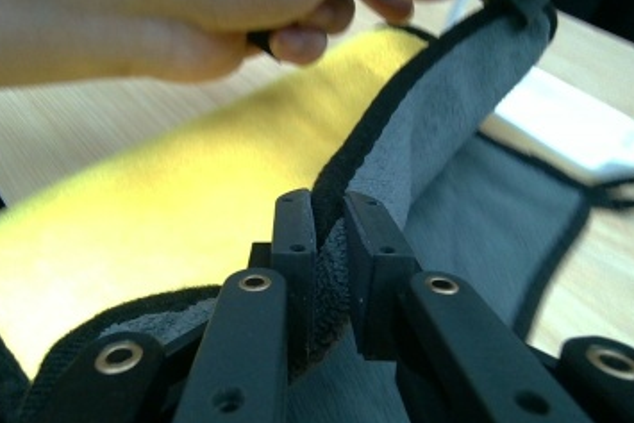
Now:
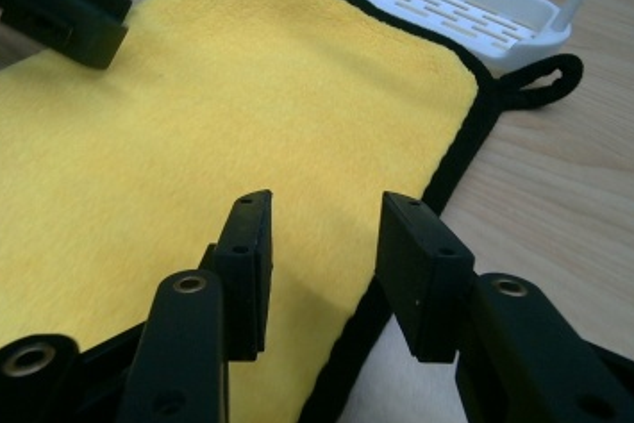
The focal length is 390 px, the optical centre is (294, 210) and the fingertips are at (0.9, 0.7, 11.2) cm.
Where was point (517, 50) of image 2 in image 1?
[610, 166]
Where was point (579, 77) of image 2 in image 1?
out of view
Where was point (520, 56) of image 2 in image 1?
[612, 171]
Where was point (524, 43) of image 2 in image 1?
[616, 161]
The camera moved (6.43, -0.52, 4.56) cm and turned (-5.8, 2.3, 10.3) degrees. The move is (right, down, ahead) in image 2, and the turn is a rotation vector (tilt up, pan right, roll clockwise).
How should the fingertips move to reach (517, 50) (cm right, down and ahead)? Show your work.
Same point in image 1: (610, 166)
Lens distortion: small
Without the rotation = (610, 166) rotated by (5.8, -2.3, -10.3) degrees = (576, 73)
Shift in x = 576 - 517 = 59 px
Pixels from centre = 576 - 294 = 282 px
Depth = (focal length * move right - pixels from centre * move ahead) / shift = (390 * 6.43 - 282 * 4.56) / 59 = (2507.7 - 1285.92) / 59 = 1221.78 / 59 = 20.7 cm
Right of the camera ~ 12.0 cm
Down from the camera ~ -8.6 cm
From the fingertips = (right, down, depth) - fingertips = (12.0, -8.6, 20.7) - (0.9, 0.7, 11.2) = (11.1, -9.3, 9.5) cm
Would closing now pinch that exact spot? no
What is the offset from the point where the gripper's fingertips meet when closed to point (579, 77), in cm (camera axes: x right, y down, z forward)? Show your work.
Same point in image 1: out of view, so can't triangulate
Depth ~ 20.4 cm
Right of the camera ~ 15.1 cm
Down from the camera ~ -7.0 cm
From the fingertips = (right, down, depth) - fingertips = (15.1, -7.0, 20.4) - (0.9, 0.7, 11.2) = (14.2, -7.7, 9.2) cm
Would closing now pinch that exact spot? no
